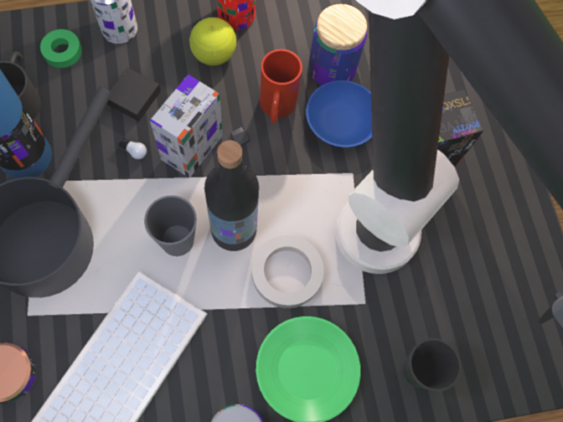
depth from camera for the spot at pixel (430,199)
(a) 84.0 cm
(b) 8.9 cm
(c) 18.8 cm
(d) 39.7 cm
a
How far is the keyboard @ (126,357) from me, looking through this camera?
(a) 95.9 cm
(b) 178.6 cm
a
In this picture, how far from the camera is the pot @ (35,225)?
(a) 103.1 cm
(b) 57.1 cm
a
